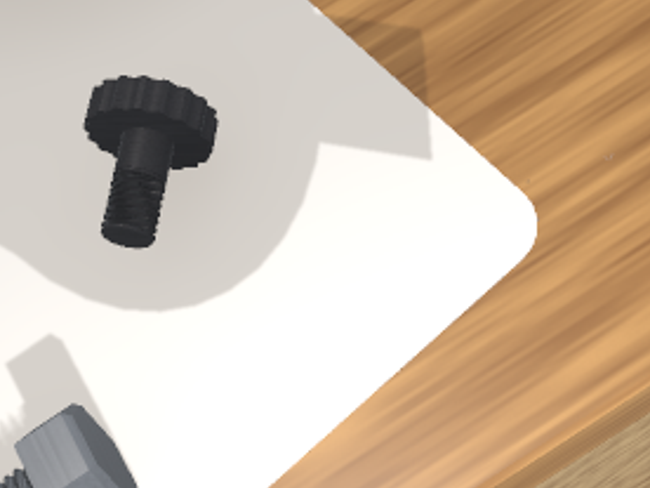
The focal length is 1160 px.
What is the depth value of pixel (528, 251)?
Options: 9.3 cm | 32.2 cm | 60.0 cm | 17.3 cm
32.2 cm

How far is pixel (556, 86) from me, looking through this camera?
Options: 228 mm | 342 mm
342 mm

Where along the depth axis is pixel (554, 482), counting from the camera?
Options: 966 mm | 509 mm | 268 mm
966 mm

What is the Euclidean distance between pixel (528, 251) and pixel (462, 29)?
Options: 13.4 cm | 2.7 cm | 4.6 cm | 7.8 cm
7.8 cm

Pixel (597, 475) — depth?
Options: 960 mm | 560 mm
960 mm

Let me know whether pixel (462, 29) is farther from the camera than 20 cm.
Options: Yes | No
Yes

